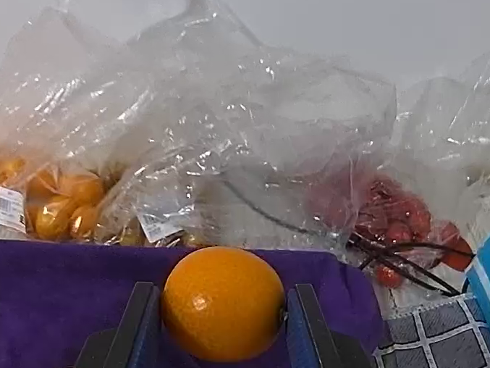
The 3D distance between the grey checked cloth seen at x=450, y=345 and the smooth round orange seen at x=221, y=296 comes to 10 inches.
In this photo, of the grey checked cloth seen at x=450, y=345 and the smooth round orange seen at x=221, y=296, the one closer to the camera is the smooth round orange.
